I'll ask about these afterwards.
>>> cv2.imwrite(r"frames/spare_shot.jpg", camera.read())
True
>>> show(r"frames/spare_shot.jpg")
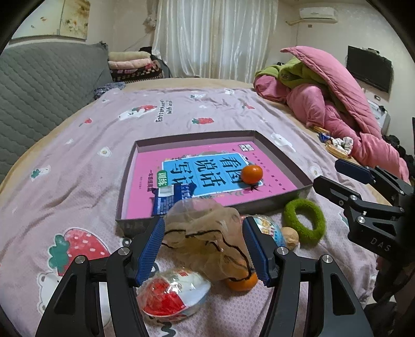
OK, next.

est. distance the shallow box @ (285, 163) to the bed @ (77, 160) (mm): 473
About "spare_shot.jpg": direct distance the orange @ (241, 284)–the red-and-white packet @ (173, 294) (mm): 72
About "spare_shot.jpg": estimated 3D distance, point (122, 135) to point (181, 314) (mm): 441
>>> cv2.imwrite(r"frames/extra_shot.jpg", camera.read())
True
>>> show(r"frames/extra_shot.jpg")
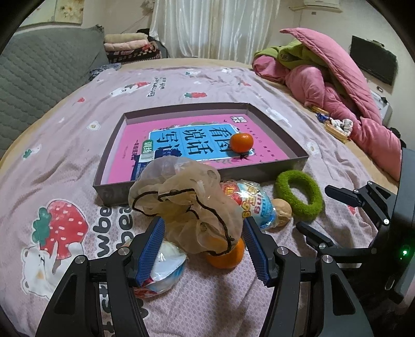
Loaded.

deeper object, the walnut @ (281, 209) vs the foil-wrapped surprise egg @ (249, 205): walnut
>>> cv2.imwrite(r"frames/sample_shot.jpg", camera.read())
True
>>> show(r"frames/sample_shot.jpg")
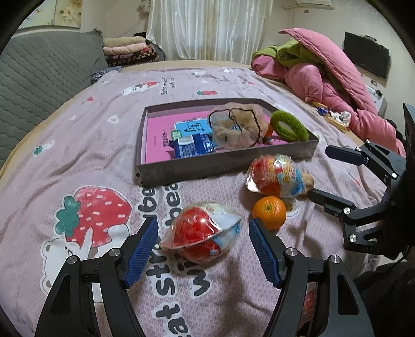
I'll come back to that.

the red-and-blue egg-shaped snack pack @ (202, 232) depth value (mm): 114
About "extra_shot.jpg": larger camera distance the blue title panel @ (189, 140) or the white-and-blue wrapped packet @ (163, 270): blue title panel
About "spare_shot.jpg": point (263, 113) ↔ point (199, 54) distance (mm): 2386
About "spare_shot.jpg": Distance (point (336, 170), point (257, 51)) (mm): 3056
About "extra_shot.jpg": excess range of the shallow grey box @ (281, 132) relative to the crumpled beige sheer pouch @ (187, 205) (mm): 143
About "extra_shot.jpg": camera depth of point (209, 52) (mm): 2099
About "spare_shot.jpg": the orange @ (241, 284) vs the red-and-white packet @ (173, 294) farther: orange
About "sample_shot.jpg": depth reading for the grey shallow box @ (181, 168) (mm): 192
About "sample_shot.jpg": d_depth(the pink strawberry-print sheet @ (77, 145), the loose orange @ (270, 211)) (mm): 95
